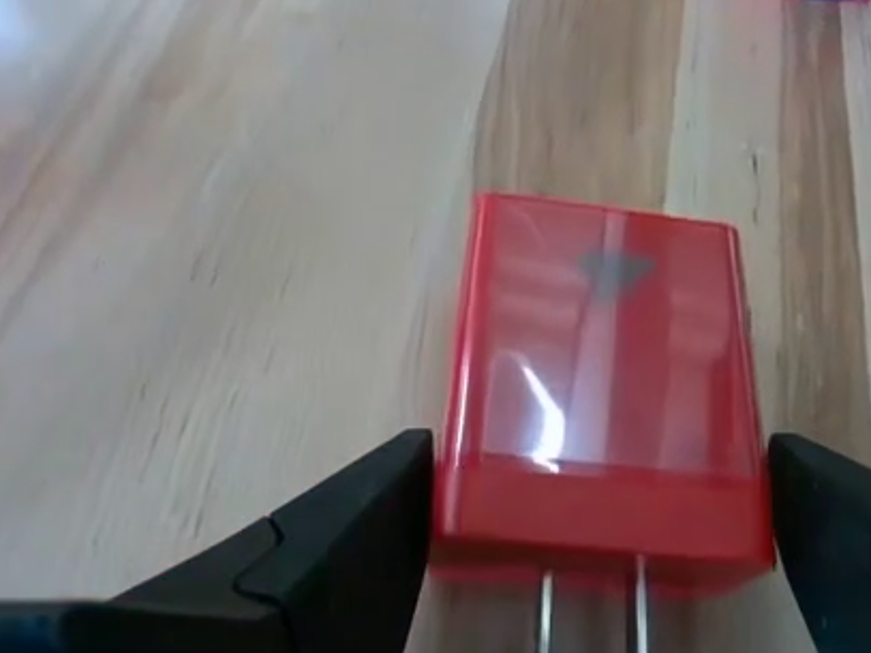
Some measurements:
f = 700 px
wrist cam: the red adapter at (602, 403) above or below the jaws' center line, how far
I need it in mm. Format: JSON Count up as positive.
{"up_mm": 16}
